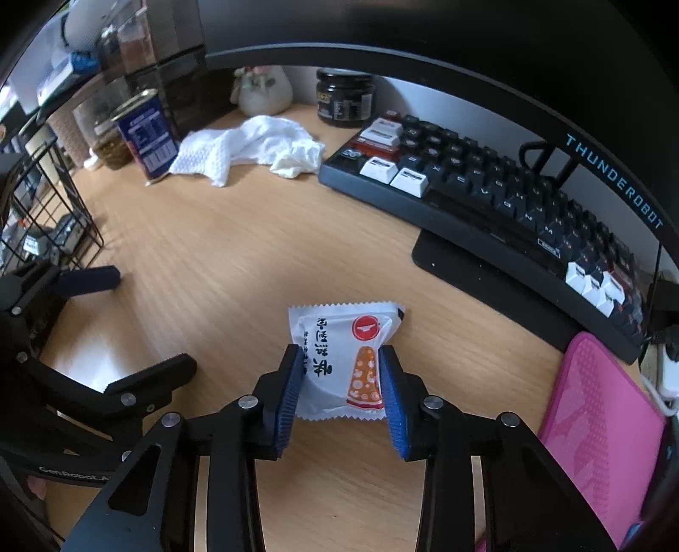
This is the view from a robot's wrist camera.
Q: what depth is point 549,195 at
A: 15.4 centimeters.
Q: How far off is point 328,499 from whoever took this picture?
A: 9.2 centimeters.
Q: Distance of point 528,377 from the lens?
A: 11.7 centimeters.
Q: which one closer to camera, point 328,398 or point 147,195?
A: Point 328,398.
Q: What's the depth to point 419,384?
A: 9.2 centimeters.
